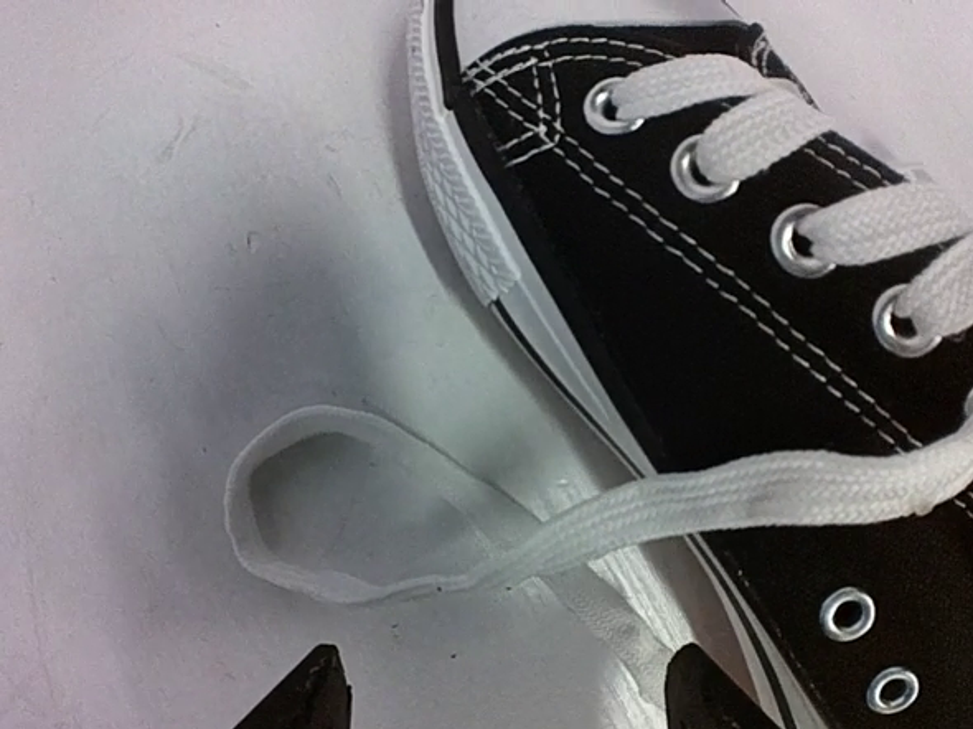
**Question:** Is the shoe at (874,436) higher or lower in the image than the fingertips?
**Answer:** higher

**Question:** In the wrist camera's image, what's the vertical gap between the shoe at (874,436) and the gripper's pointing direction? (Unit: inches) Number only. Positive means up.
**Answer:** +2.1

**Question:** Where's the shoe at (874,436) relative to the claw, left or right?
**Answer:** right

